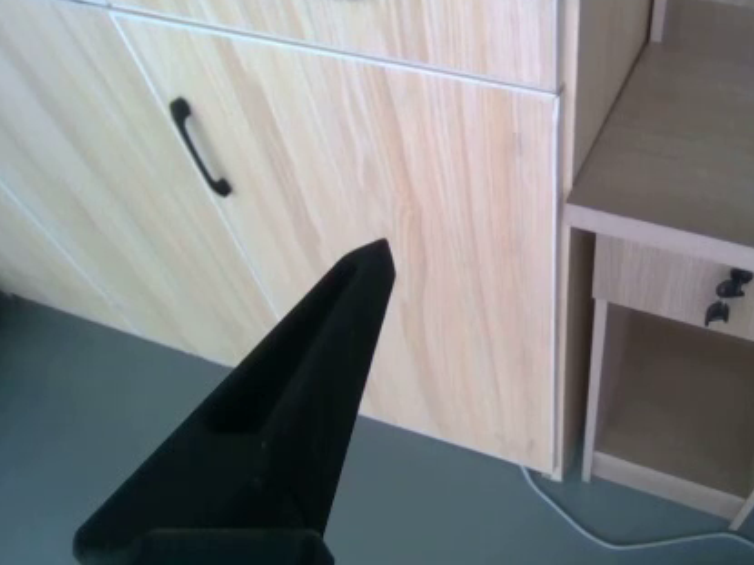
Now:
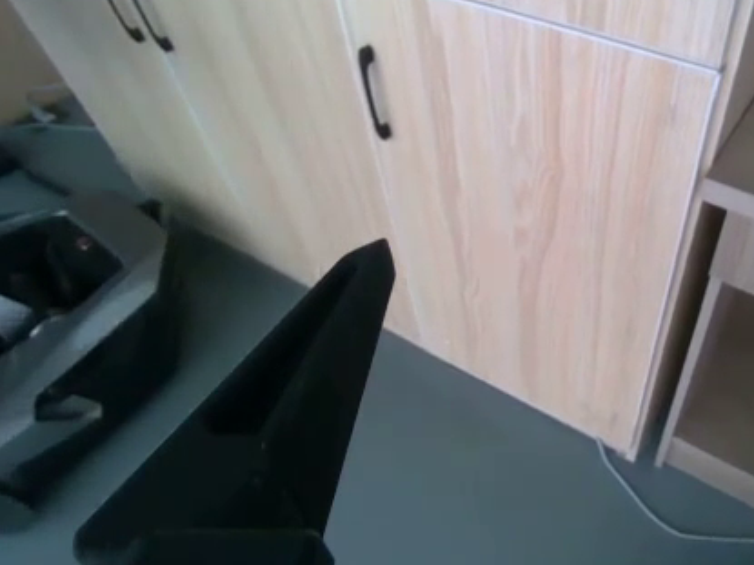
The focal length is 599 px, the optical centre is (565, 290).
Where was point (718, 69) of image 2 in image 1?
[555, 92]
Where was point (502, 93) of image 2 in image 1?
[338, 136]
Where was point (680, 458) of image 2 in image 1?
[606, 471]
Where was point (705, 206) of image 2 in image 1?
[574, 231]
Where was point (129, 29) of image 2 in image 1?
out of view
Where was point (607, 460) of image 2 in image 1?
[533, 483]
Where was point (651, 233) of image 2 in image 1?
[525, 263]
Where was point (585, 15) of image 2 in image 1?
[406, 48]
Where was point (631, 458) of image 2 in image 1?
[557, 478]
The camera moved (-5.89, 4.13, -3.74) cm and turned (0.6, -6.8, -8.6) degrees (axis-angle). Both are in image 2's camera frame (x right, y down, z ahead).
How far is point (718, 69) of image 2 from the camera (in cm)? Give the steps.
Match in image 1: (555, 92)
Lens distortion: small
Corrected for the turn = (555, 92) rotated by (-0.6, 6.8, 8.6) degrees = (655, 103)
Shift in x = 655 - 718 = -63 px
Pixels from centre = 655 - 565 = 90 px
Depth = (focal length × move right - pixels from centre × move ahead) / shift = (599 × (-5.89) - 90 × (-3.74)) / (-63) = (-3528.11 - (-336.6)) / (-63) = -3191.51 / (-63) = 50.7 cm
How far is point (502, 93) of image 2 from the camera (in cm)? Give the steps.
Match in image 1: (338, 136)
Lens distortion: small
Corrected for the turn = (338, 136) rotated by (-0.6, 6.8, 8.6) degrees = (440, 122)
Shift in x = 440 - 502 = -62 px
Pixels from centre = 440 - 565 = -125 px
Depth = (focal length × move right - pixels from centre × move ahead) / shift = (599 × (-5.89) - (-125) × (-3.74)) / (-62) = (-3528.11 - 467.5) / (-62) = -3995.61 / (-62) = 64.4 cm
